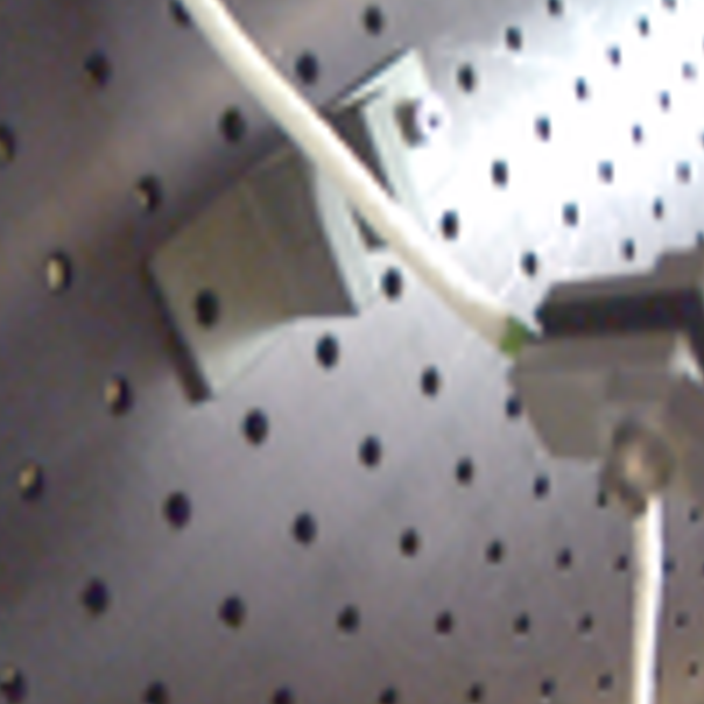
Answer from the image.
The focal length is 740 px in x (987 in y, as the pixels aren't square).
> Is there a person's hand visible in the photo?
No, there is not.
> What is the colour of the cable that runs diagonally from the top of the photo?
The cable is white.
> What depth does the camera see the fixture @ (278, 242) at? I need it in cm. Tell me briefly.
Somewhere near 17.4 cm.
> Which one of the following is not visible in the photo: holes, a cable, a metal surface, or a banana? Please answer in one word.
Banana
